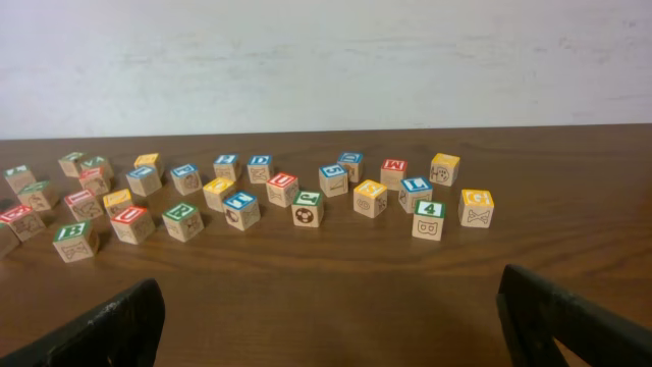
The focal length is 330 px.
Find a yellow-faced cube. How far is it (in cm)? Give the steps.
Location: (444, 166)
Edges: (441, 183), (447, 155)
Apparent size = √((447 - 441)² + (183 - 155)²) = 29 px
Real size ≈ 3.8 cm
Depth = focal length · real size / apparent size = 330 · 3.8 / 29 = 43.2 cm
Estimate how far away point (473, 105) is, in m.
0.575
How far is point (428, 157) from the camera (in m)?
0.511
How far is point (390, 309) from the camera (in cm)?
28.3
